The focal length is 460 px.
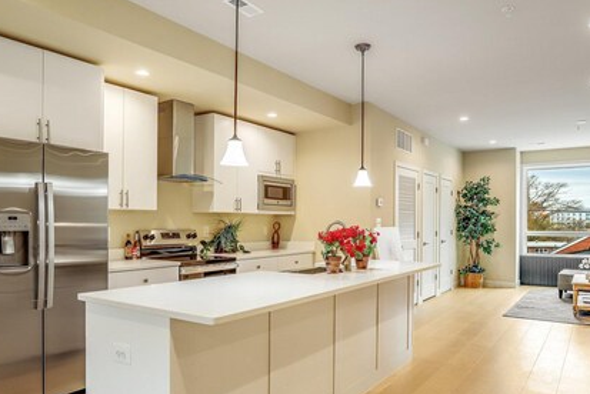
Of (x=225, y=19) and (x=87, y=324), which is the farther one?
(x=225, y=19)

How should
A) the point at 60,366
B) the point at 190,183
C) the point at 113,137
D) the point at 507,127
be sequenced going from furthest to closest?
the point at 507,127
the point at 190,183
the point at 113,137
the point at 60,366

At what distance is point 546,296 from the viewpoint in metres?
7.82

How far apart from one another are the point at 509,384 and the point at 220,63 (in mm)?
3447

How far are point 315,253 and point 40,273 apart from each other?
140 inches

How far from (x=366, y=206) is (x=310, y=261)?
102cm

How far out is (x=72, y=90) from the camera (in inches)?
130

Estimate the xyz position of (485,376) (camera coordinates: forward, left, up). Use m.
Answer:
(3.77, -1.56, -1.48)

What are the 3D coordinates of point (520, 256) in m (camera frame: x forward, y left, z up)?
(9.26, -4.48, -1.20)

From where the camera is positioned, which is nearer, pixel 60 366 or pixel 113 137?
pixel 60 366

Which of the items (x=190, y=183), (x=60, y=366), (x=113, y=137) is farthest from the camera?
(x=190, y=183)

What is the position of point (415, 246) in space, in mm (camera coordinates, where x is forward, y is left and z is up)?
(7021, -1815, -760)

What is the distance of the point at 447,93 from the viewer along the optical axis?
533 centimetres

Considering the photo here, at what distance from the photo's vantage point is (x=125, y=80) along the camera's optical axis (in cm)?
392

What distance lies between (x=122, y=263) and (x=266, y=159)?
7.64ft

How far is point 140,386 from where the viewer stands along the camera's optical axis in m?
1.93

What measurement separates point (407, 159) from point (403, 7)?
382cm

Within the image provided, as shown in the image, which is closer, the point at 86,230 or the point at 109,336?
the point at 109,336

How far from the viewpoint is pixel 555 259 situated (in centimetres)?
894

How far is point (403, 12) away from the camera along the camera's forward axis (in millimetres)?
3318

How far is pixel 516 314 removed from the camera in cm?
624

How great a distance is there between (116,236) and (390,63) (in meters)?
3.03

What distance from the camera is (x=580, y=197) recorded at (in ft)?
29.6
